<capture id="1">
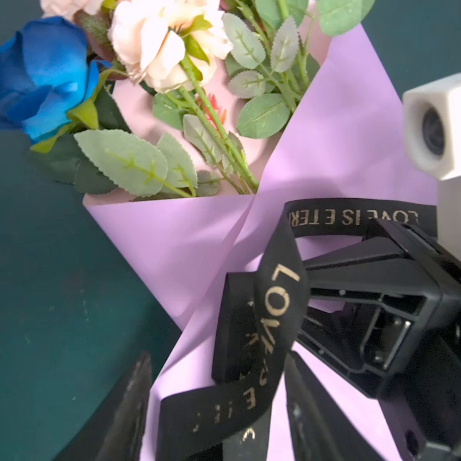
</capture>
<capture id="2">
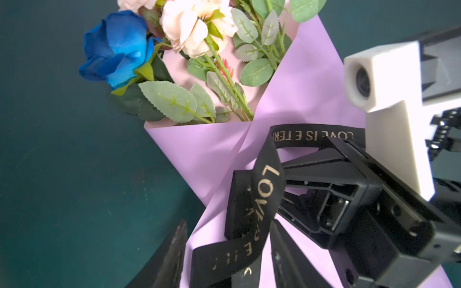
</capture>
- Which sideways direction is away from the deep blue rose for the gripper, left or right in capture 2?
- right
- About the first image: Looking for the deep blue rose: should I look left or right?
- left
